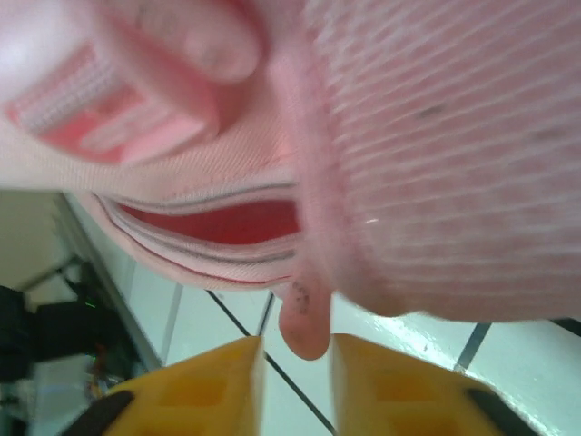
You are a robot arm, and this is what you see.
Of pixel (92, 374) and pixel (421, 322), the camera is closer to pixel (421, 322).
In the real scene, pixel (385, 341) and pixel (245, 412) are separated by 10.6 cm, point to point.
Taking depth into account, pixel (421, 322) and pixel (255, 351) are 8.6 cm apart.
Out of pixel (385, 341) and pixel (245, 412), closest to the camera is pixel (245, 412).
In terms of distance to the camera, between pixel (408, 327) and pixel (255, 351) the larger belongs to pixel (408, 327).
